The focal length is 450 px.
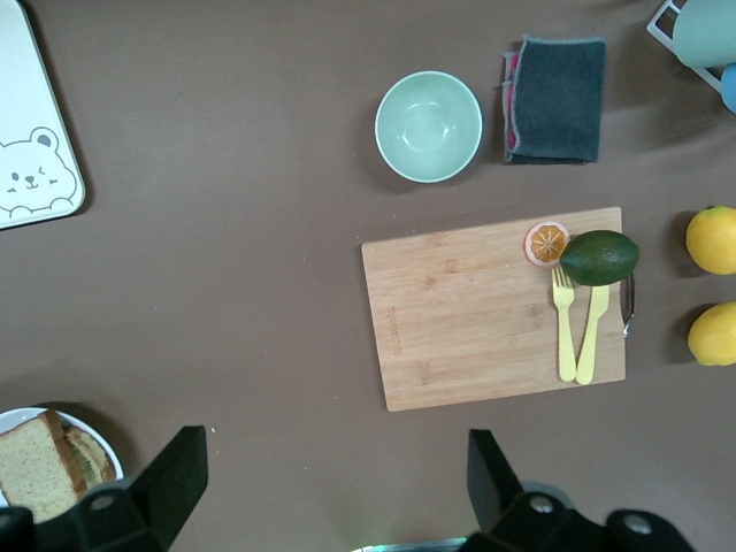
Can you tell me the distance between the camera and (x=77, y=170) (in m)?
0.566

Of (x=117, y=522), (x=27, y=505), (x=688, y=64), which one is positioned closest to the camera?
(x=117, y=522)

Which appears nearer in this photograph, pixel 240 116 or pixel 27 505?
pixel 240 116

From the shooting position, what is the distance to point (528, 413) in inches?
24.61

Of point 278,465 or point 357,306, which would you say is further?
point 278,465

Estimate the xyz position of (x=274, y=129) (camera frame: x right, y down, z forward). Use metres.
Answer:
(-0.121, -0.186, 0.555)

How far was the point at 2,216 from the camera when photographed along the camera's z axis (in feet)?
1.918

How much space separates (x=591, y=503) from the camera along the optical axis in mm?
655

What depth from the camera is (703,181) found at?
0.550 m

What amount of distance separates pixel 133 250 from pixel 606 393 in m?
0.676

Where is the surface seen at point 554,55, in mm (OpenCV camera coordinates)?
(213, -257, 511)

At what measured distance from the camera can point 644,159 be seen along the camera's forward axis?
54.7 cm

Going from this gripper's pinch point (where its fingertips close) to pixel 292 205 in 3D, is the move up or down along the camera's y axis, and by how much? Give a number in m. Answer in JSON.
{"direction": "up", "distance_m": 0.153}

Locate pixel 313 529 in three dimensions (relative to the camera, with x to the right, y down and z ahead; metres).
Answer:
(-0.088, 0.387, 0.679)

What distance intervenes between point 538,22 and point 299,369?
532 millimetres

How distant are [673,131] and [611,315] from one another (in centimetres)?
23.9

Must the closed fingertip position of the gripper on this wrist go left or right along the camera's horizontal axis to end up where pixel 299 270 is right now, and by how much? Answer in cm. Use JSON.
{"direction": "left", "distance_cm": 8.4}

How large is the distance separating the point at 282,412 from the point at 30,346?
371 millimetres

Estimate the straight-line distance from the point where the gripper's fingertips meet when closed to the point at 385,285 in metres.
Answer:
0.419

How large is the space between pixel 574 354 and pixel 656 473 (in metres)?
0.236

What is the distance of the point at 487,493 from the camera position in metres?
0.123

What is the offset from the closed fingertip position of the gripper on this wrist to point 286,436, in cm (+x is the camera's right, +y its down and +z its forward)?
(-11.1, 17.1, 48.2)

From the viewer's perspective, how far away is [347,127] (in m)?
0.551

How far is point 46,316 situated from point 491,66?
68.0 cm

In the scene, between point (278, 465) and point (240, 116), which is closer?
point (240, 116)

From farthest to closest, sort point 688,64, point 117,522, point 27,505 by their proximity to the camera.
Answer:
point 27,505
point 688,64
point 117,522

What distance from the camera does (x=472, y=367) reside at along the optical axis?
603 millimetres
